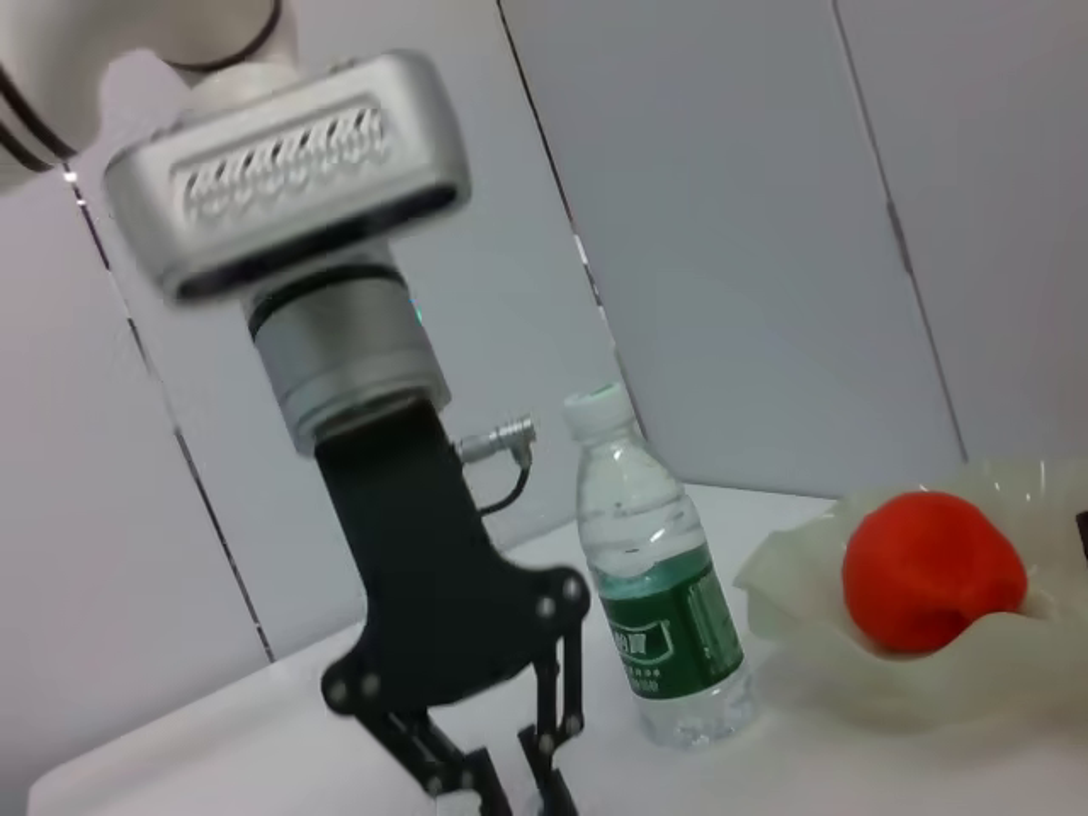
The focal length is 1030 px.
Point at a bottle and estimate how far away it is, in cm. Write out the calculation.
Position in the image: (653, 597)
Edge pixels: (595, 394), (709, 741)
Span in the image = √((709 − 595)² + (741 − 394)²) = 365 px
True span ≈ 17.6 cm
Depth = focal length × true span / span in the image = 1030 × 17.6 / 365 = 49.7 cm
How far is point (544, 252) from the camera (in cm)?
98.2
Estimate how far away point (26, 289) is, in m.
0.796
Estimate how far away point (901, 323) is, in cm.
66.5
